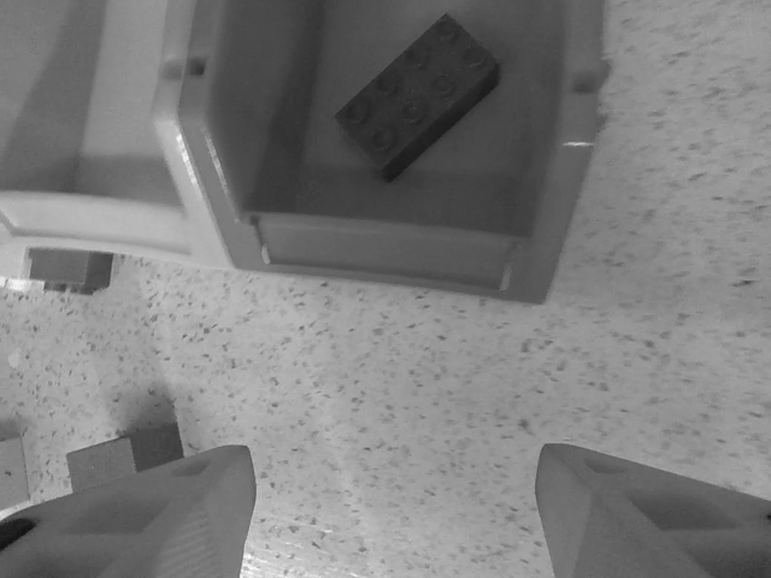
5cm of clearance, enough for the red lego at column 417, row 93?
yes

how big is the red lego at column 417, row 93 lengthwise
6.4cm

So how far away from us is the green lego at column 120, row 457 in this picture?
19.1cm

